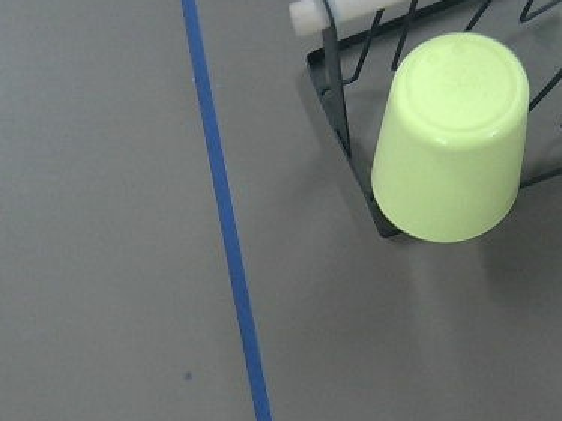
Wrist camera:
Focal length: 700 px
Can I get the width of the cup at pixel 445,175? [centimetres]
6.6
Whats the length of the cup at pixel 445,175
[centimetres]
10.4
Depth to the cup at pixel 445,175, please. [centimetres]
31.7
